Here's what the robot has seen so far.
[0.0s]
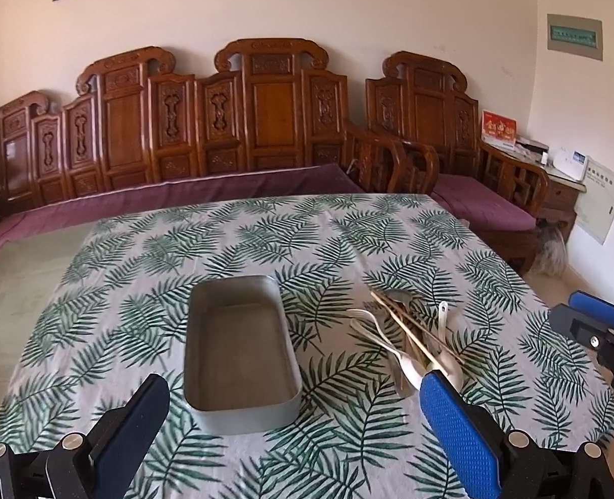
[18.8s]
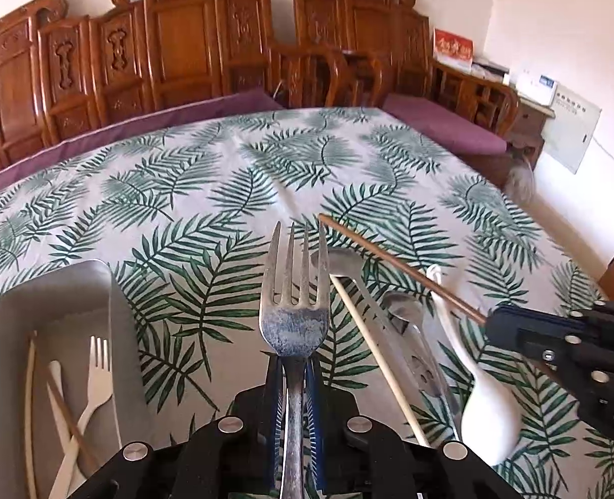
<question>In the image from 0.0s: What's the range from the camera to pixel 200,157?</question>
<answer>About 1.30 m.</answer>
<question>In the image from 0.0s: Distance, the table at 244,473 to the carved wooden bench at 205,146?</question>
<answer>About 1.32 m.</answer>
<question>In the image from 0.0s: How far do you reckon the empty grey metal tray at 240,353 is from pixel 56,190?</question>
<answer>About 1.49 m.</answer>
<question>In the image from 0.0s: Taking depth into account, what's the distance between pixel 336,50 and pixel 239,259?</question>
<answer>About 1.25 m.</answer>
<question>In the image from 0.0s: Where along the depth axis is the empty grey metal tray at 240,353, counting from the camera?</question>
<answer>About 0.37 m.</answer>
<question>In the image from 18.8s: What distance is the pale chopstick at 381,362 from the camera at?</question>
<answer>About 0.20 m.</answer>
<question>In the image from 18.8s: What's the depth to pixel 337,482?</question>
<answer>About 0.06 m.</answer>
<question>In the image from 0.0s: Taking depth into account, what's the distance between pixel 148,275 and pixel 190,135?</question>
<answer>About 0.97 m.</answer>
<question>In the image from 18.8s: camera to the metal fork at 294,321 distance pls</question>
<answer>About 0.11 m.</answer>
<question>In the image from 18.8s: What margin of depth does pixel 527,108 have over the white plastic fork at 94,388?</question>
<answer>About 0.93 m.</answer>
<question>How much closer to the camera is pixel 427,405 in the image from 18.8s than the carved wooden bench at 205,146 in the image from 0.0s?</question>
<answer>1.11 m.</answer>
